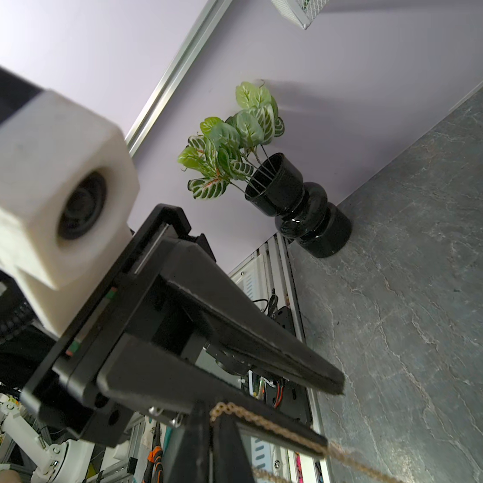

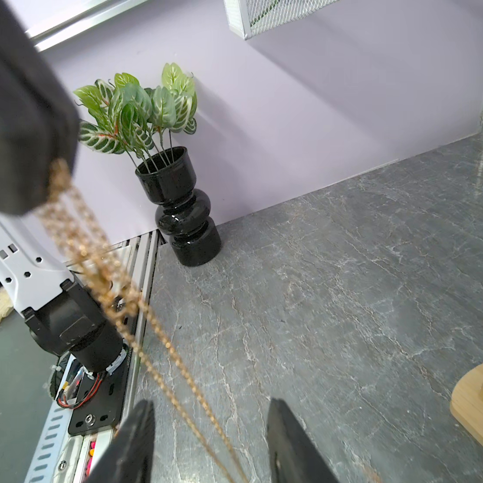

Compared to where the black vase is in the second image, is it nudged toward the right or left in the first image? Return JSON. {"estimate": "right"}
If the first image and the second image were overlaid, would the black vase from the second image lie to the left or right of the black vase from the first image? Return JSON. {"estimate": "left"}
